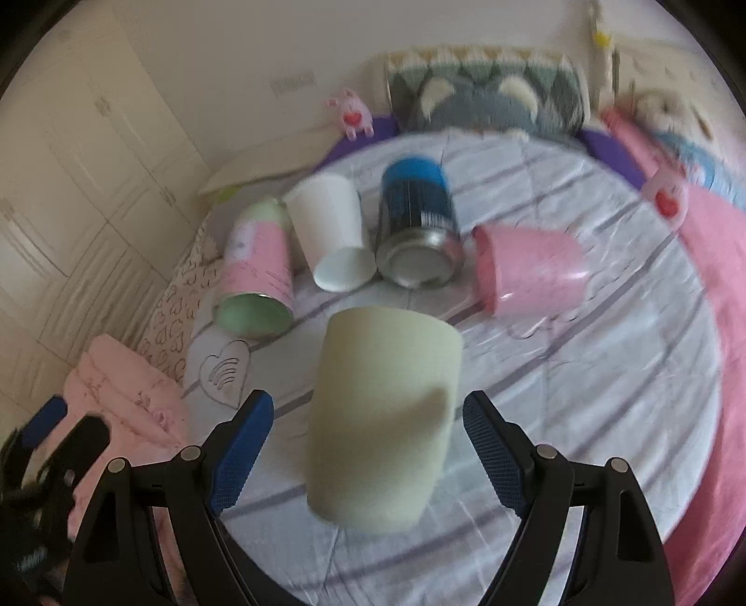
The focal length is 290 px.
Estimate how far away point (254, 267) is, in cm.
20.4
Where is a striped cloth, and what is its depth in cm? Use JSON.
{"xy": [606, 373], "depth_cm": 13.9}
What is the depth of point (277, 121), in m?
1.179
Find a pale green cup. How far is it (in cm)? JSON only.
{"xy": [387, 409], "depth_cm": 11.6}
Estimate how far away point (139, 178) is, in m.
1.136
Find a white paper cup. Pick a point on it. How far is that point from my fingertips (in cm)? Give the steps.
Where the fingertips would meet: pixel (370, 399), depth ≈ 12.9 cm
White paper cup: pixel (334, 233), depth ≈ 20.6 cm
Forward = object depth - fingertip depth = 20.6 - 12.9 = 7.7 cm
Right of the fingertips ≈ -2.6 cm
Down from the fingertips ≈ -10.0 cm
Total distance = √(forward² + right² + down²) = √(7.7² + (-2.6)² + (-10.0)²) = 12.9 cm
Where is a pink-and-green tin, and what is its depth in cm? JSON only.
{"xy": [257, 269], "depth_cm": 20.4}
